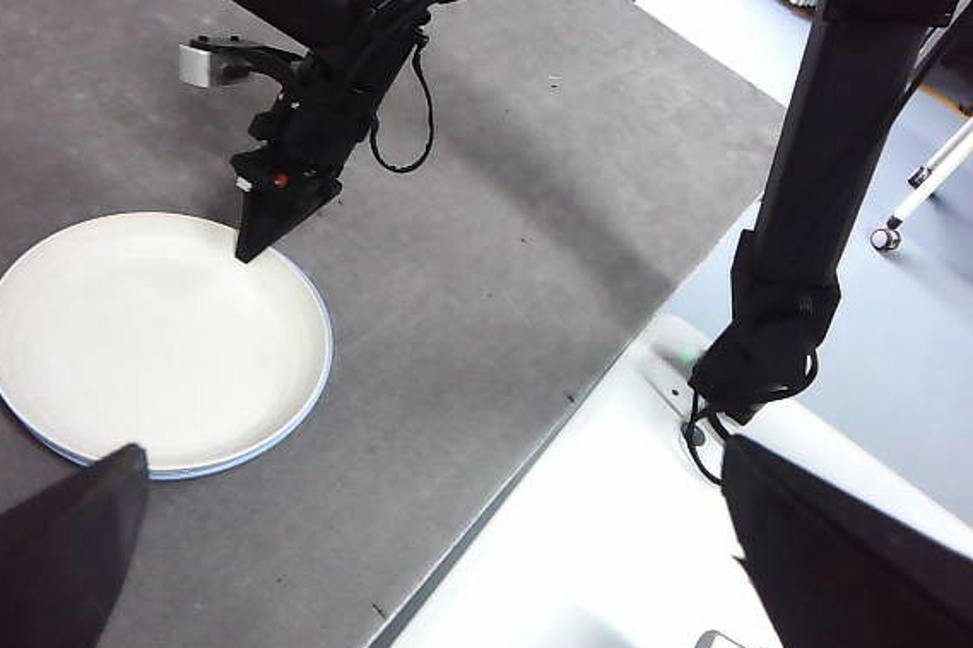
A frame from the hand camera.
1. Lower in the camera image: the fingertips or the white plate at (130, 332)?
the fingertips
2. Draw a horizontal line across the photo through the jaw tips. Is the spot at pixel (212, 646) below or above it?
below
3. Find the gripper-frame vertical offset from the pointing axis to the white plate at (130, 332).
down: 145mm
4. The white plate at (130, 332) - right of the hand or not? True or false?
false
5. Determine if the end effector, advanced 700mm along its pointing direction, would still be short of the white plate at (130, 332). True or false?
false
